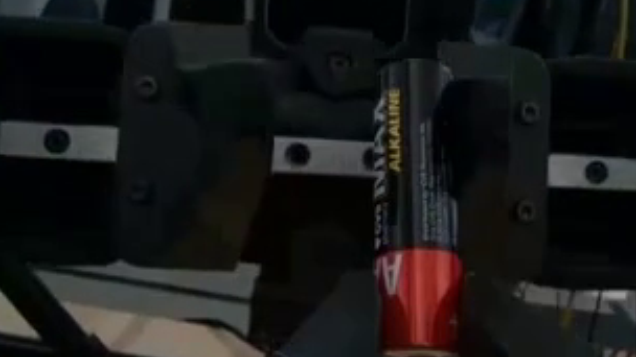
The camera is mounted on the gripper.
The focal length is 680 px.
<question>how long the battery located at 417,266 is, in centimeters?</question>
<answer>4.8 cm</answer>
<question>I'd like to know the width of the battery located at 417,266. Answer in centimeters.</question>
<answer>1.2 cm</answer>
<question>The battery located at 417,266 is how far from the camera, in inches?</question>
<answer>4.1 in</answer>
